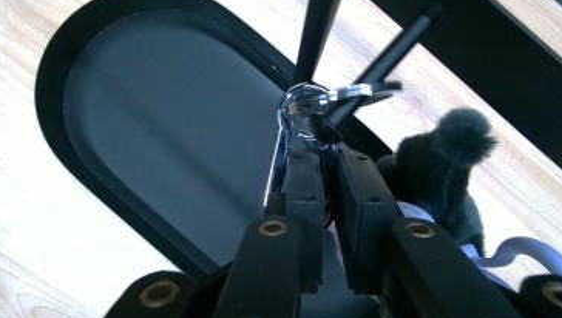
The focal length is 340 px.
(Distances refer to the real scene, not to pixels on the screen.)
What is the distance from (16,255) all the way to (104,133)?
103 millimetres

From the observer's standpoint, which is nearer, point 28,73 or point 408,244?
point 408,244

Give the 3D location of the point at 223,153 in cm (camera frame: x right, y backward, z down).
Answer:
(-4.3, -25.4, -0.4)

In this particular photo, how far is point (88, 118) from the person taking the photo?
0.255m

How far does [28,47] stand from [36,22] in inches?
0.79

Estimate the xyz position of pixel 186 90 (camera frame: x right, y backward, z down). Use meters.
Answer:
(-0.071, -0.259, -0.052)

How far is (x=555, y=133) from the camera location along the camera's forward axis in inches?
3.20

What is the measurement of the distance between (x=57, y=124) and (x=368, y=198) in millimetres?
254

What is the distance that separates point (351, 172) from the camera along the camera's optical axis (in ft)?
0.309

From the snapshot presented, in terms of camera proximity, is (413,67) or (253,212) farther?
(413,67)

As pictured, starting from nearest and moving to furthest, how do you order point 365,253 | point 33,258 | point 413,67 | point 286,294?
point 286,294 → point 365,253 → point 33,258 → point 413,67

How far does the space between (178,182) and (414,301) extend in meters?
0.216

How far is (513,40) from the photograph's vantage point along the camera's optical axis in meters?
0.070

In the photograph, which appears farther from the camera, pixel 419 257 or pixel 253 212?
pixel 253 212

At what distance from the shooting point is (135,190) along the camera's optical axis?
25.0cm

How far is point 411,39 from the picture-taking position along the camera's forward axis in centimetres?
8.7

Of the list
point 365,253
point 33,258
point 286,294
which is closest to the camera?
point 286,294

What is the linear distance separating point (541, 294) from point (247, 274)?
52mm

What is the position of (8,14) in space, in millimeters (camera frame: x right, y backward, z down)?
(-203, -262, -108)

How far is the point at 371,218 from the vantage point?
78 mm

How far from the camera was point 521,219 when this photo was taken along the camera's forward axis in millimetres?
263

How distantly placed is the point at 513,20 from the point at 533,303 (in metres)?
0.055

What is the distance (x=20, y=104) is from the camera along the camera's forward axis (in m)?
0.254
